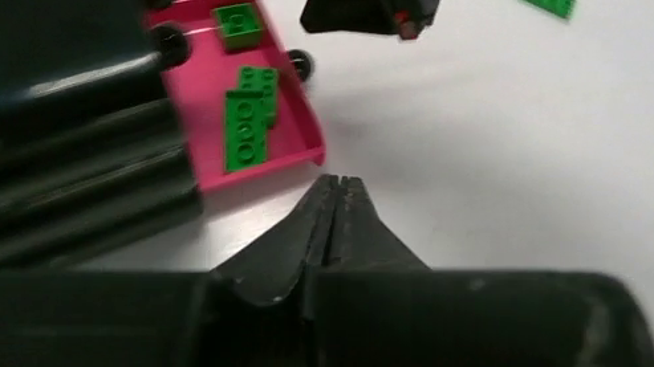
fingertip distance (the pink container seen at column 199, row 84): 315 millimeters
